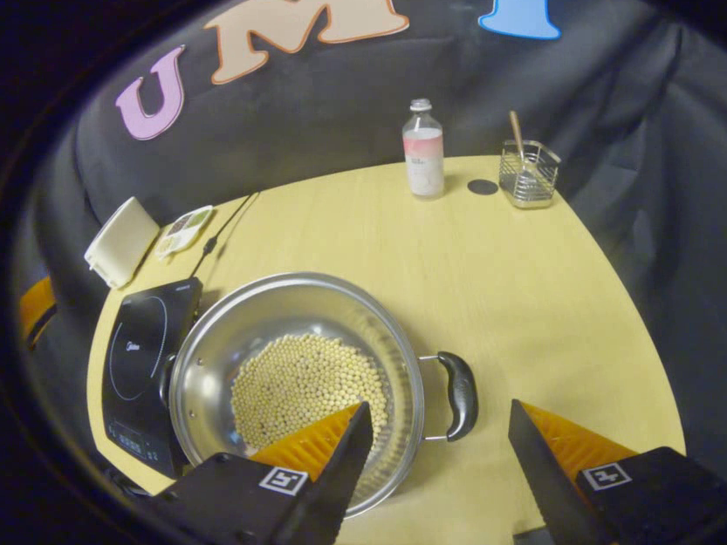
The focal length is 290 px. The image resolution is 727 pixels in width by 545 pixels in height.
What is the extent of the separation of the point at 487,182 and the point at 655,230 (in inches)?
21.01

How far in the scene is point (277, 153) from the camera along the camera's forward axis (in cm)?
54.0

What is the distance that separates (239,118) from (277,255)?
0.345 m

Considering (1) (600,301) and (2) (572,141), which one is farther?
(2) (572,141)

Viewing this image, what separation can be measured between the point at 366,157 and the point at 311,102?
19.1 cm

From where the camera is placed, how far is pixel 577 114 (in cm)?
38.0

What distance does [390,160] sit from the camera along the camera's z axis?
56.6 centimetres

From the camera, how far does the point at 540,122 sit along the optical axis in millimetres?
428

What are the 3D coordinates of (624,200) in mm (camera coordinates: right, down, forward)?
(686, -257, 495)

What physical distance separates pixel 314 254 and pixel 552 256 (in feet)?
1.126

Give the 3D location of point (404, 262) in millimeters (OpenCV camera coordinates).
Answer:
(54, -14, 366)

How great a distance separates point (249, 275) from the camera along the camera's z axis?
0.425 meters

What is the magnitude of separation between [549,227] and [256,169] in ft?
1.980

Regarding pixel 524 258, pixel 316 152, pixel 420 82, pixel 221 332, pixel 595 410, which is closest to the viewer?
pixel 595 410

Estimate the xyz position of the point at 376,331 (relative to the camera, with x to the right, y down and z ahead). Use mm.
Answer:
(11, 60, 245)

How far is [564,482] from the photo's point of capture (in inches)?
1.86

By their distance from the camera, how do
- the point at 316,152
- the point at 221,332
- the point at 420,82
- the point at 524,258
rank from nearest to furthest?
1. the point at 221,332
2. the point at 524,258
3. the point at 420,82
4. the point at 316,152

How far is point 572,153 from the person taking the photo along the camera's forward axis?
18.65 inches

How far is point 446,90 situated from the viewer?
40.6cm

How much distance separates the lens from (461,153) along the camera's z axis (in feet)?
1.769

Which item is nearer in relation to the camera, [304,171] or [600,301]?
[600,301]

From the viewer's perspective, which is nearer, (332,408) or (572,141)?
(332,408)

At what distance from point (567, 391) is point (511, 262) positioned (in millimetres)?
200
